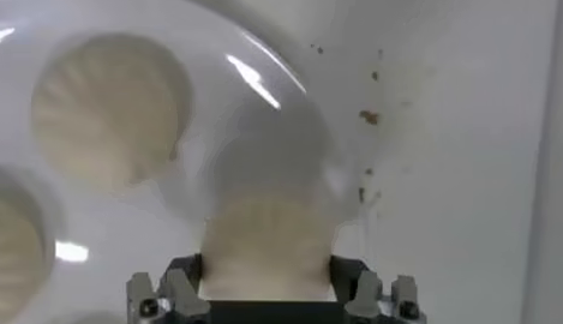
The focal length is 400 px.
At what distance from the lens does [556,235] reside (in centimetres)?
32.9

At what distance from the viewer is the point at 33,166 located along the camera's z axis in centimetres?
21.9

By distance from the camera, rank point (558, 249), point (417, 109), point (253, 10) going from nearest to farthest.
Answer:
point (253, 10)
point (417, 109)
point (558, 249)

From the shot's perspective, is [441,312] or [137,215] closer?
[137,215]

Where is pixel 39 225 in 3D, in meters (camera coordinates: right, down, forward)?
(-0.143, 0.037, 0.221)

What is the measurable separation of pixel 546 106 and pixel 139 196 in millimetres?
311

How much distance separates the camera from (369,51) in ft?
0.93

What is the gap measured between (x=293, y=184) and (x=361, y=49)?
4.14 inches

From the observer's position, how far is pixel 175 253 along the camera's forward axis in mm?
245

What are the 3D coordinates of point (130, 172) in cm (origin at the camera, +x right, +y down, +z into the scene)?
(-8.7, 0.6, 22.2)

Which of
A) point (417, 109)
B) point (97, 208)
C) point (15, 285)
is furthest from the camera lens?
point (417, 109)

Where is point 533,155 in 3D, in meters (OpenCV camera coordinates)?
(0.193, -0.005, 0.323)

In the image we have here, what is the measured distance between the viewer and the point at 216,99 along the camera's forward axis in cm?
24.7

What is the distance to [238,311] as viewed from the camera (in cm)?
15.8

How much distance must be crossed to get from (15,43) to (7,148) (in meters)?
0.06

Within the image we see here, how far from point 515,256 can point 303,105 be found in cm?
20.8

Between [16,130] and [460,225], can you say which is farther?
[460,225]

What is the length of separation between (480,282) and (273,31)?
0.788 ft

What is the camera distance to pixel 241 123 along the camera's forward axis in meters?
0.25

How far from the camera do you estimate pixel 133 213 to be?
23.7 centimetres

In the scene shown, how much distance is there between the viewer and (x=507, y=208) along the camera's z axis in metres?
0.32

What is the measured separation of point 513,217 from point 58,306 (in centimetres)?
32.7

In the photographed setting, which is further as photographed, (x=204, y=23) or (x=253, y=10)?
(x=253, y=10)
